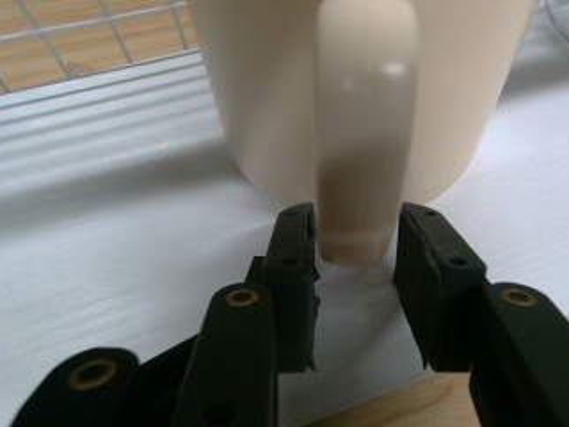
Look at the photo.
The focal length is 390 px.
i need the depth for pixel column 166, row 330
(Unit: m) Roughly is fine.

around 0.11 m

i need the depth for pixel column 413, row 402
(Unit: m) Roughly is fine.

around 0.11 m

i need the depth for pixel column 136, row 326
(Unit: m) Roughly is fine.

around 0.11 m

